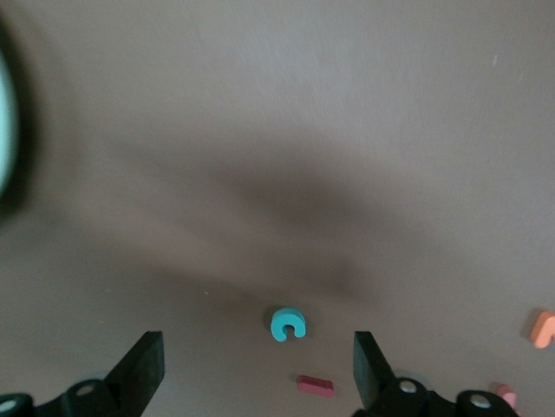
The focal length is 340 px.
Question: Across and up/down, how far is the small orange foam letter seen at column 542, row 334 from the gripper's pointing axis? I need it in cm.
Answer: 19.5 cm right, then 3.0 cm down

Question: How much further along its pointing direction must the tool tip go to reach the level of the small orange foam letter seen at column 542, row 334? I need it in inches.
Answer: 2.7 in

